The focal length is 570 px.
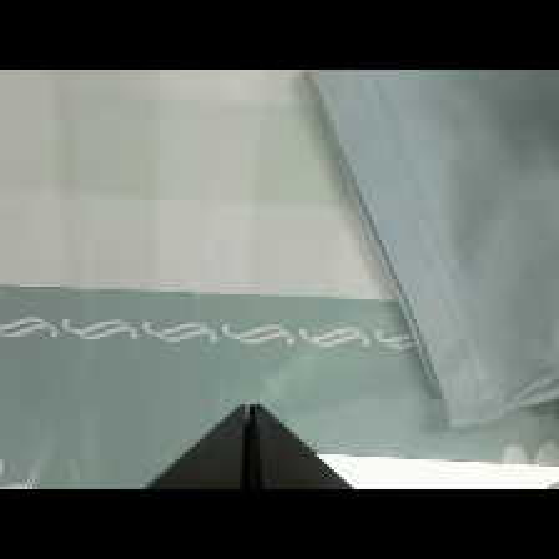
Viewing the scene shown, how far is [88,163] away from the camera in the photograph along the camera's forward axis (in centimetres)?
25.1

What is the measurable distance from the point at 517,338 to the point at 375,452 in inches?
3.75

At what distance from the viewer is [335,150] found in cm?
25.8

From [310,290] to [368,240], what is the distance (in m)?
0.036

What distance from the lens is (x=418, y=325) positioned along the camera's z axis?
0.286m

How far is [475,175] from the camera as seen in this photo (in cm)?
26.3

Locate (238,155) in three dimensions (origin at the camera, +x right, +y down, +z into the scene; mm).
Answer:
(-2, -69, 255)

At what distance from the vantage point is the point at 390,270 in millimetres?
279

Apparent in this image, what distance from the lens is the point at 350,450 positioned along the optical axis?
312mm

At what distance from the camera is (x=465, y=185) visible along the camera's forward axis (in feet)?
0.868

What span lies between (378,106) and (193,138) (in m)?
0.082

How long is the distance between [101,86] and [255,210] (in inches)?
3.34

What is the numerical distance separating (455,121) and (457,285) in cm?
7.7

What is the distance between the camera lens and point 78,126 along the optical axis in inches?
9.65

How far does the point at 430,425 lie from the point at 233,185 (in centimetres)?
16.6

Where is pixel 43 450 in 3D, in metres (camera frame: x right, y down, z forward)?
(-0.103, 0.073, 0.298)

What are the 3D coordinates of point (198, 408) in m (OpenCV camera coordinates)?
(-0.023, 0.051, 0.298)

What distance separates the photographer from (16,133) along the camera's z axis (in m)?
0.244
